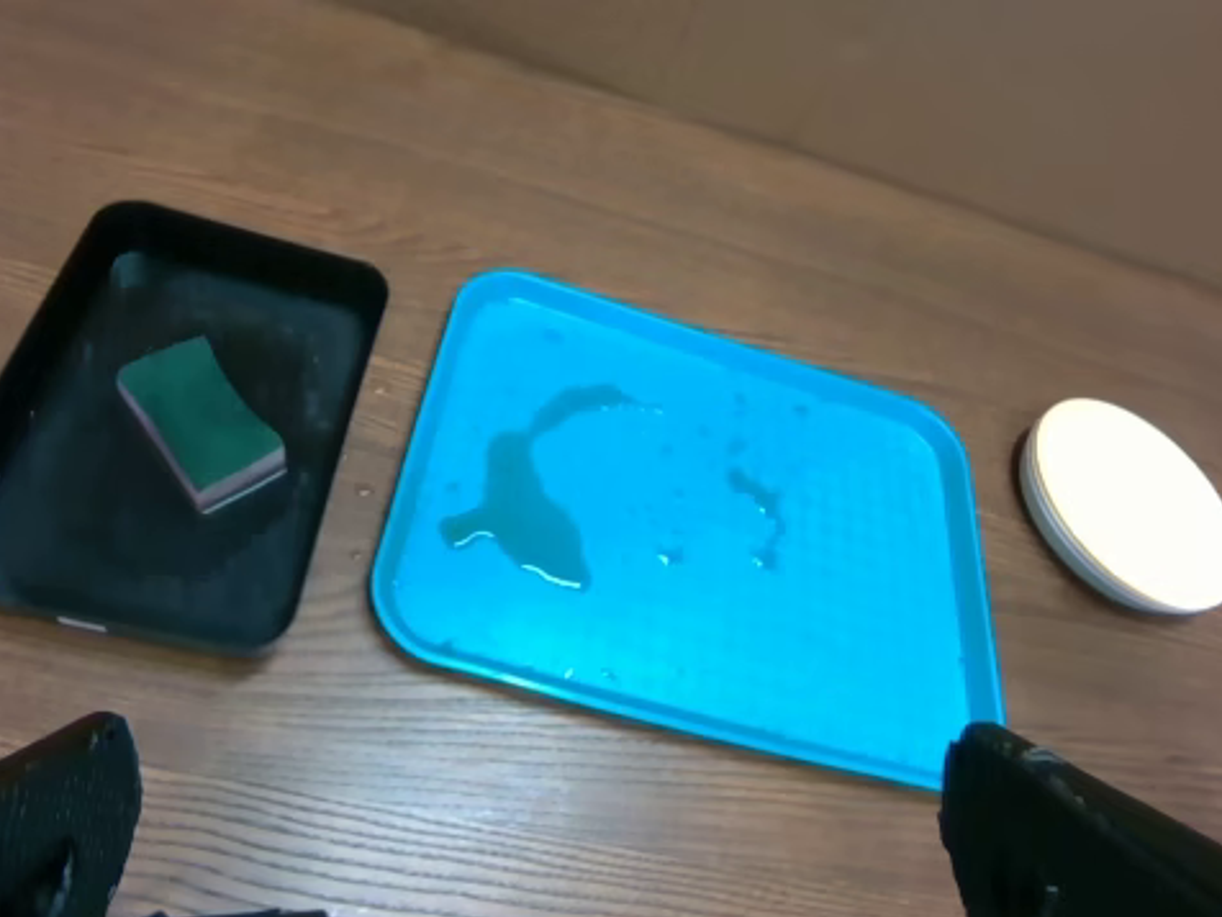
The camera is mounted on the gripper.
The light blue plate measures 414 millimetres across.
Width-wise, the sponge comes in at 53 millimetres.
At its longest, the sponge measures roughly 99 millimetres.
